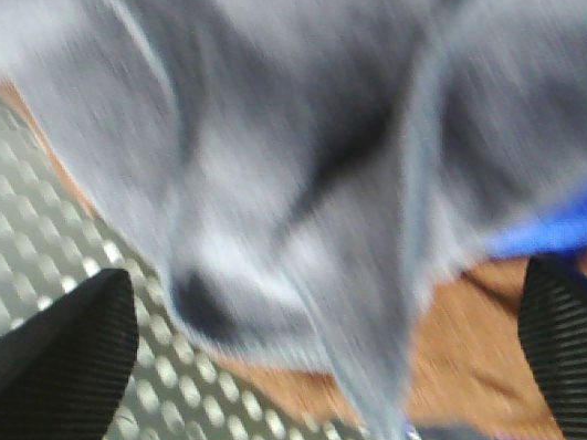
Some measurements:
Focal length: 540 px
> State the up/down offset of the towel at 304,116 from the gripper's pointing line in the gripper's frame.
Up by 3.2 cm
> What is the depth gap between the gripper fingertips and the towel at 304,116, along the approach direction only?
3.8 cm
